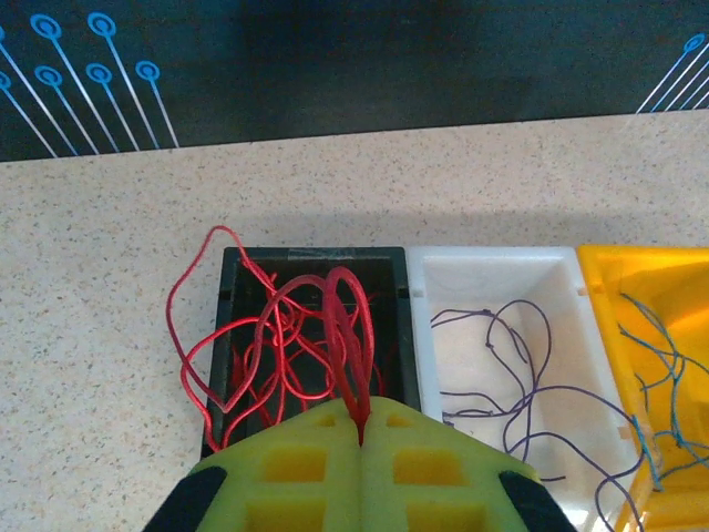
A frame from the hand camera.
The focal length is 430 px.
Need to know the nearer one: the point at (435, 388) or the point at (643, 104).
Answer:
The point at (435, 388)
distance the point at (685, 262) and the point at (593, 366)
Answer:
4.6 inches
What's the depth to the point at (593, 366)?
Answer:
10.5 inches
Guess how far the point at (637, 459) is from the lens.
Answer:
9.4 inches
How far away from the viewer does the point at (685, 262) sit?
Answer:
12.0 inches
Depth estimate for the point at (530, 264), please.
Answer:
11.8 inches
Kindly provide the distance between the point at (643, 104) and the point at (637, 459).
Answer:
16.0 inches
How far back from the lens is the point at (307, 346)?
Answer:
11.3 inches
